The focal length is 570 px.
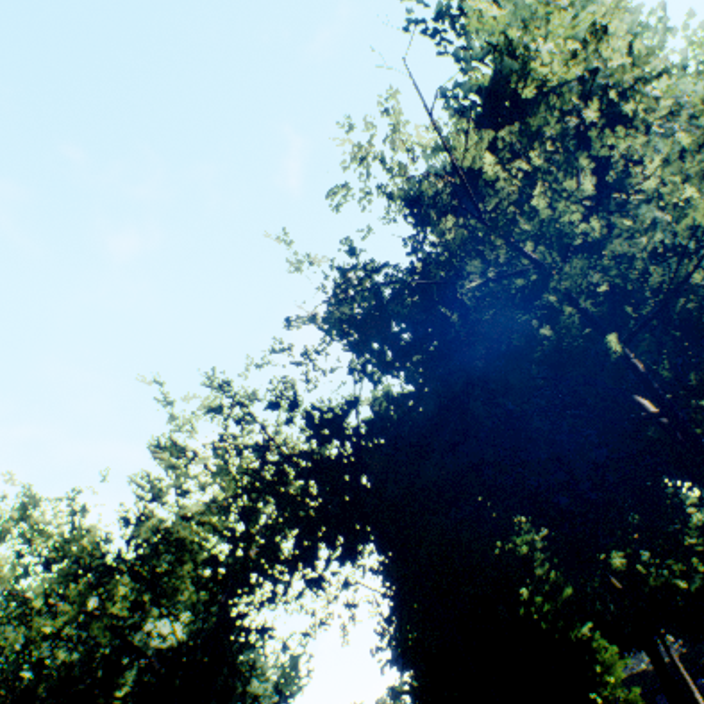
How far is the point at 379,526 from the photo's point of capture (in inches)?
865

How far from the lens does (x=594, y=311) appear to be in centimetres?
1607

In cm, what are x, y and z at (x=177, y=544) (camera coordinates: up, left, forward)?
(-990, 882, 3196)

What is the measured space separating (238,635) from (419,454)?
96.9 feet

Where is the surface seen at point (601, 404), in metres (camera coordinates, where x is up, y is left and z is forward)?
(-1.84, -9.04, 19.75)

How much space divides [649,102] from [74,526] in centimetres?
3187

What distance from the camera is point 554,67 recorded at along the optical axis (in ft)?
50.6

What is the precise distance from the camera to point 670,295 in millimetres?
13296

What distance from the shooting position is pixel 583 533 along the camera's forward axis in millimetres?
36288

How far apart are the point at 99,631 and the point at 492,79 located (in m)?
29.6

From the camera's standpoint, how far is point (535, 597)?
167 ft

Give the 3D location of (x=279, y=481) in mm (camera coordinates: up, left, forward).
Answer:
(-4654, 2470, 21783)

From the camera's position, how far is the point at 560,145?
44.1 ft

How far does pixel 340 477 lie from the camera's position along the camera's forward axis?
21462mm

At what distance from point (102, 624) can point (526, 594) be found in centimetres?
3764

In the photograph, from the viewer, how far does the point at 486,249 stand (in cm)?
1665

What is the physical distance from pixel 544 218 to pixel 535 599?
46159 mm

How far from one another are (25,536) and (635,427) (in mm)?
32008
